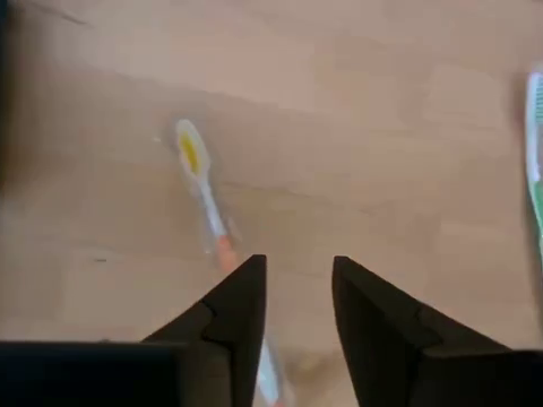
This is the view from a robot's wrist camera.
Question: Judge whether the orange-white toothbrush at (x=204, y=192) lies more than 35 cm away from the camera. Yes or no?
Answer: no

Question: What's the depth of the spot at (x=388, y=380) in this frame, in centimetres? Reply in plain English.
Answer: Close to 6.8 cm.

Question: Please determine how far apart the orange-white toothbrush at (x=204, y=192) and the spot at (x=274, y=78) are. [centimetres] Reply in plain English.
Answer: Roughly 7.4 cm.

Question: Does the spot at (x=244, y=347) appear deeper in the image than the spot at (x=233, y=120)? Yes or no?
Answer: no

